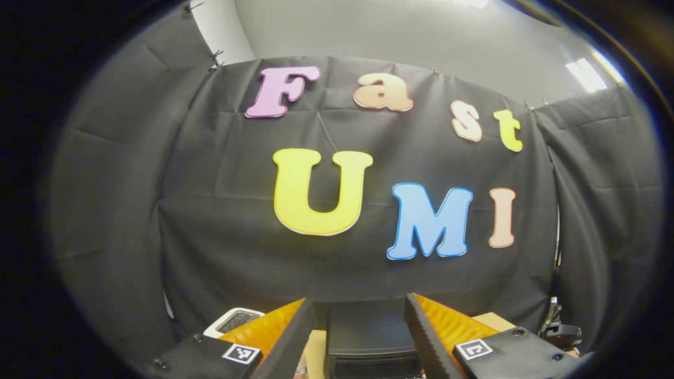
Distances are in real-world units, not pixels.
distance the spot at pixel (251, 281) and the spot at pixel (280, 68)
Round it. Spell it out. One hundred three centimetres
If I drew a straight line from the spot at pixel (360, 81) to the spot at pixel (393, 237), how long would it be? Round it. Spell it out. Seventy-five centimetres
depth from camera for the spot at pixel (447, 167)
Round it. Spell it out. Seventy-four centimetres
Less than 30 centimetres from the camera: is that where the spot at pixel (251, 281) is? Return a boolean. False
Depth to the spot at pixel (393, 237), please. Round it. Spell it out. Seventy centimetres
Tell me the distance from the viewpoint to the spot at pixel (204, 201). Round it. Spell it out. Sixty-seven centimetres
